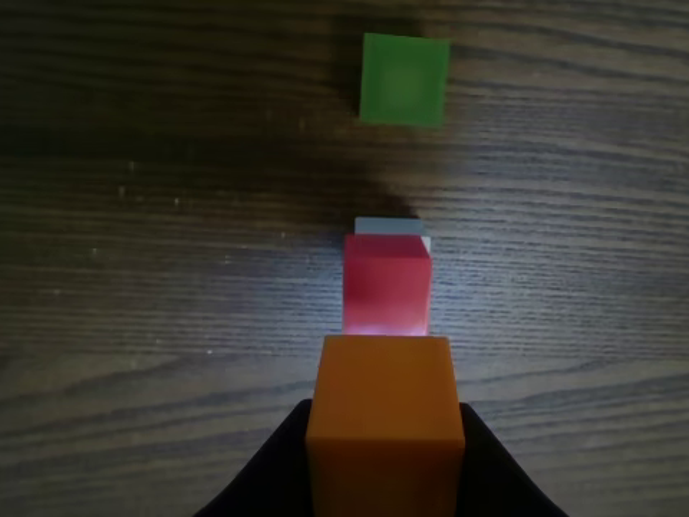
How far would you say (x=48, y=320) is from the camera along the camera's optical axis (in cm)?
19.8

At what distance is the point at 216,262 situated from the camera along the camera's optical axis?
0.189m

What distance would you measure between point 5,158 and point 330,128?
0.120m

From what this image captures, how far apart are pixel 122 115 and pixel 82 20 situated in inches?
1.26

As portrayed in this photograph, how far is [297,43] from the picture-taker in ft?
0.537

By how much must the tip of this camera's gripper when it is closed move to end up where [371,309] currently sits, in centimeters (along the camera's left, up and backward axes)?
(-0.1, 2.1, -3.6)

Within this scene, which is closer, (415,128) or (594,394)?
(415,128)

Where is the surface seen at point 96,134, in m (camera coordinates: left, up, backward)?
(0.090, 0.045, -0.175)

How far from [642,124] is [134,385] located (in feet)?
0.766

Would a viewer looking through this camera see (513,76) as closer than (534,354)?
Yes

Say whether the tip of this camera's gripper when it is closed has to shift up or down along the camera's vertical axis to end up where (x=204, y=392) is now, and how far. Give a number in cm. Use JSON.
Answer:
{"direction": "down", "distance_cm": 2.3}

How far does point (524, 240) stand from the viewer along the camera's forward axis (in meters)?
0.184

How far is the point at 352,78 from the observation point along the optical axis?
0.547 ft

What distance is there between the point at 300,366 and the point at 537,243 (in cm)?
11.2

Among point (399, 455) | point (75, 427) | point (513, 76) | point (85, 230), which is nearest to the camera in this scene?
point (399, 455)

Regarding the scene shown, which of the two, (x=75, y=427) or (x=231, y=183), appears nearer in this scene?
(x=231, y=183)

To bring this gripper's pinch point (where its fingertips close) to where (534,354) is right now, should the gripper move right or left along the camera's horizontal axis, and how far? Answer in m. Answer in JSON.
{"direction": "right", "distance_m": 0.077}

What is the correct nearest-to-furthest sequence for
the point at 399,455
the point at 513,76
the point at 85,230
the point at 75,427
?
the point at 399,455 → the point at 513,76 → the point at 85,230 → the point at 75,427

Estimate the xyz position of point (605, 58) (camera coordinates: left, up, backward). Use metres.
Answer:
(-0.095, 0.073, -0.162)

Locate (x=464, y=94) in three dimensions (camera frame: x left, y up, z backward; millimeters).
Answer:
(-44, 60, -167)

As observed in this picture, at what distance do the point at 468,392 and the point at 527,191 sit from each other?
93 millimetres

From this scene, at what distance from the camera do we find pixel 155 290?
193 millimetres

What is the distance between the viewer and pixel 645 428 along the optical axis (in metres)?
0.211

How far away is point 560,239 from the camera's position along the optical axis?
18.3cm

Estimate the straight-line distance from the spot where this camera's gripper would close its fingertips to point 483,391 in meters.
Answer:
0.125

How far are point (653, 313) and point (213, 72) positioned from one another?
0.204m

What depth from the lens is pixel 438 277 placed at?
0.622ft
